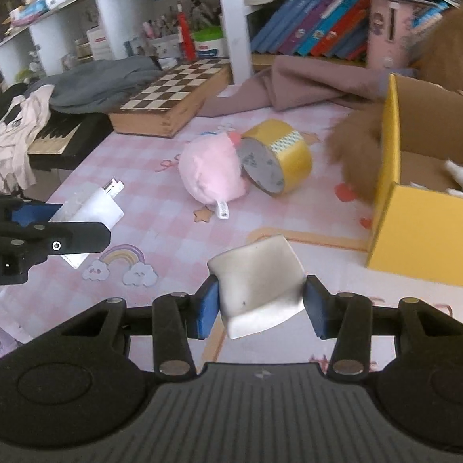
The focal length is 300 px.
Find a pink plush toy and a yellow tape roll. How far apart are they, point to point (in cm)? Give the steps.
Pink plush toy: pixel (211, 174), depth ≈ 31.7 cm
Yellow tape roll: pixel (277, 156), depth ≈ 30.7 cm
Difference across the image ≈ 7.2 cm
Depth difference = 31.7 − 30.7 = 1.0 cm
Distance = √(difference across the image² + depth difference²) = √(7.2² + 1.0²) = 7.3 cm
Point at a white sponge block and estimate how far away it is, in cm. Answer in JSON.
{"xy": [259, 286], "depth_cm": 13.9}
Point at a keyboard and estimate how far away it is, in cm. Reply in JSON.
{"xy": [49, 141], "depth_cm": 53.6}
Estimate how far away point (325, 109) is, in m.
0.497
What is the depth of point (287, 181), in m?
0.322
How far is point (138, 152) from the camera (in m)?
0.466
